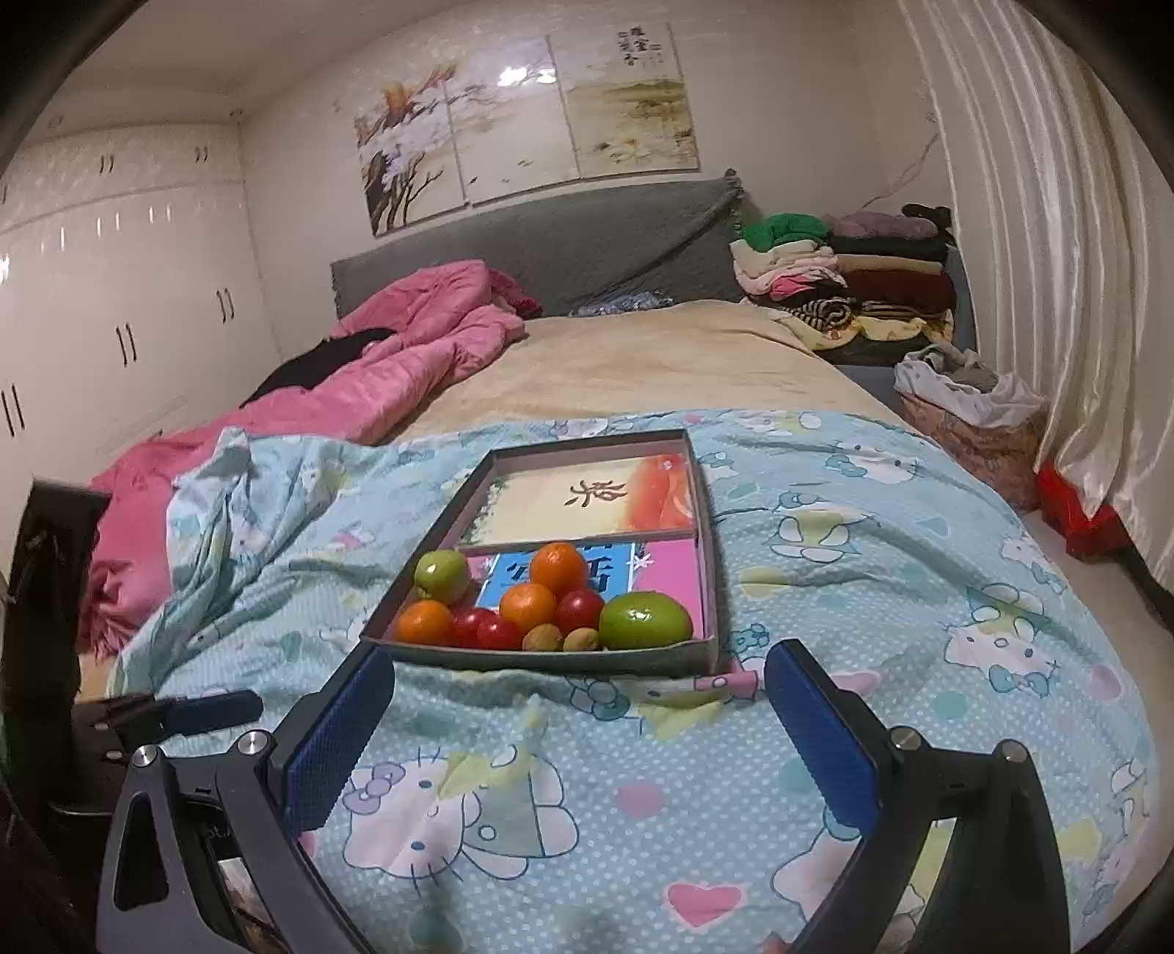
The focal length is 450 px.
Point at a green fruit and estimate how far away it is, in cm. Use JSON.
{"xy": [637, 621], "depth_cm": 23.5}
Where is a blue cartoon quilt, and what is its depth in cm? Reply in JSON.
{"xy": [507, 813], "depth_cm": 18.7}
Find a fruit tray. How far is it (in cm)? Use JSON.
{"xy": [625, 498], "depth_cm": 39.9}
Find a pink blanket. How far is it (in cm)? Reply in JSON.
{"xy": [446, 316], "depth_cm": 149.9}
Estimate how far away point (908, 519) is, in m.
0.29
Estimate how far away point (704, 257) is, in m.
1.75
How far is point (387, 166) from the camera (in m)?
1.77
